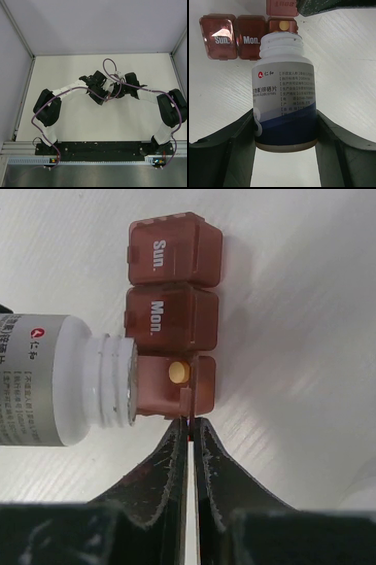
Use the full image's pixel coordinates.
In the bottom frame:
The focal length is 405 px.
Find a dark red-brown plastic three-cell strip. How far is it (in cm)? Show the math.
Location: (170, 317)
Edges: (167, 417), (176, 214)
Size in the image = √((176 − 167)² + (417 − 214)²) = 203 px
True size ≈ 8.6 cm
Depth = focal length × true size ÷ size in the image = 405 × 8.6 ÷ 203 = 17.2 cm
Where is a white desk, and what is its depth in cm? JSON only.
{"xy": [368, 246], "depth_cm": 15.7}
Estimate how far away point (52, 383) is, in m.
0.131
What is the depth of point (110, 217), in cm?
21.2
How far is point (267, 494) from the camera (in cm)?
8.2
